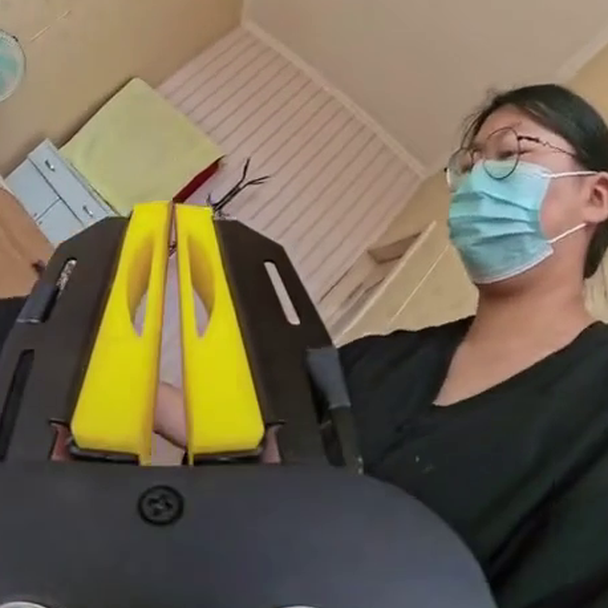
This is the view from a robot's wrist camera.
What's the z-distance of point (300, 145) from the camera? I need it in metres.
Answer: It's 3.479 metres away.
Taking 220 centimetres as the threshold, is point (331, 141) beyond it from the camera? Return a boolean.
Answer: True
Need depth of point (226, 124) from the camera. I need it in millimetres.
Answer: Roughly 3245 millimetres from the viewpoint.
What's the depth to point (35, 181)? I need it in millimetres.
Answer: I'd say 2283 millimetres.
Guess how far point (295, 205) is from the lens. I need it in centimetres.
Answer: Estimated at 345.4 centimetres.
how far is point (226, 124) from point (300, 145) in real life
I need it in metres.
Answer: Estimated: 0.763 metres.
